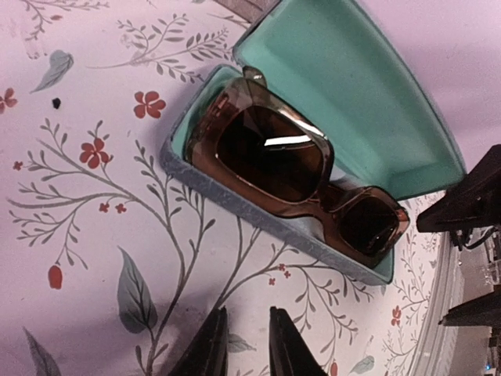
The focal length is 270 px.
L/R offset to the lid (cm; use signs: + is right)	3.7
end effector to the lid axial (cm)	7.2
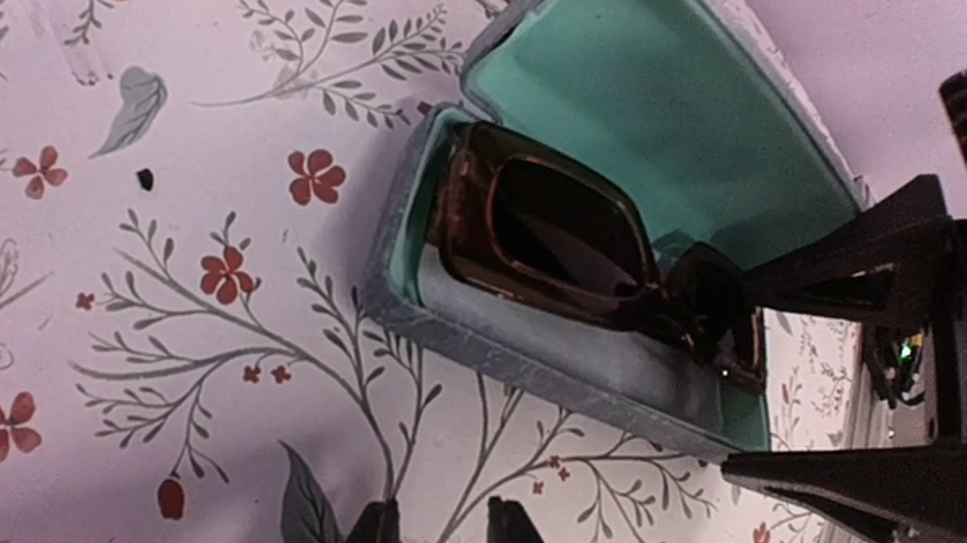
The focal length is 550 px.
L/R offset to the lid (cm; count right as positive)	4.4
end effector to the lid axial (cm)	8.2
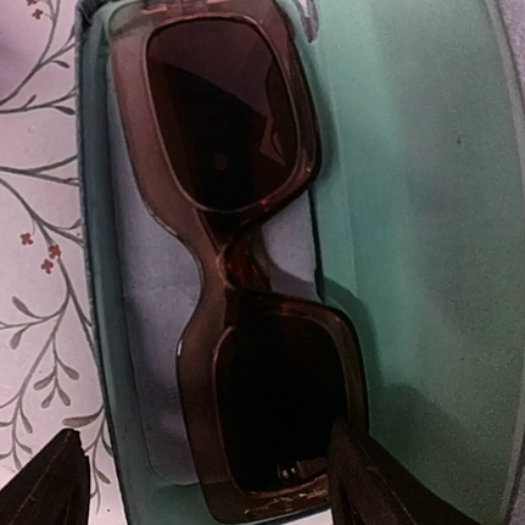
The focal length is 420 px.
L/R offset to the case at [442, 232] (cm; count right as positive)	4.6
